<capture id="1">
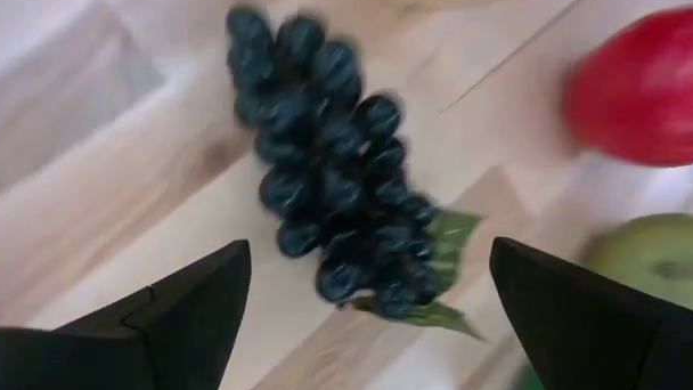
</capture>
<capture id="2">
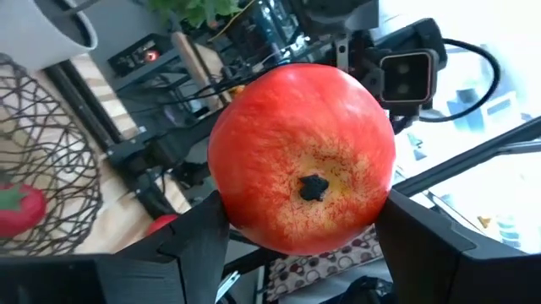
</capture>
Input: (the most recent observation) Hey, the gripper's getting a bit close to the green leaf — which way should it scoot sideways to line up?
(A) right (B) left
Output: (B) left
